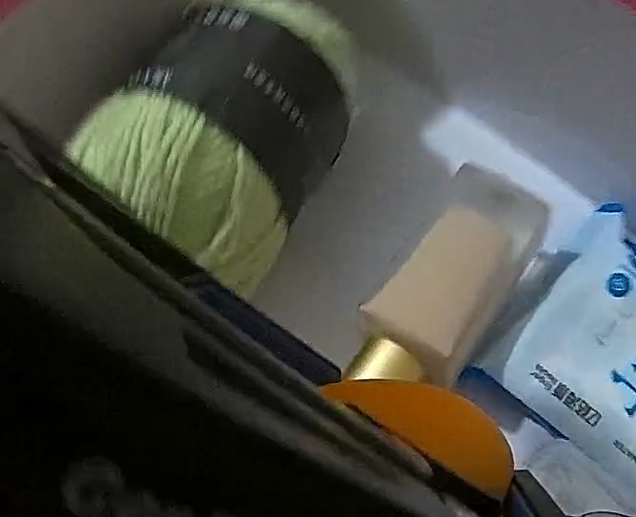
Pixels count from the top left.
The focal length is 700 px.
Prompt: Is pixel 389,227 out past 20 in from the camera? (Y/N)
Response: N

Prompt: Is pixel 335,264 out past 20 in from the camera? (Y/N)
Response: N

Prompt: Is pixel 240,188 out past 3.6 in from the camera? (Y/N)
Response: Y

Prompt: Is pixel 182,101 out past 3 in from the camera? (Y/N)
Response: Y

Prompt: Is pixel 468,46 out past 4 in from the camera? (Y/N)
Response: Y

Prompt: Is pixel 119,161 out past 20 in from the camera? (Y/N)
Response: N

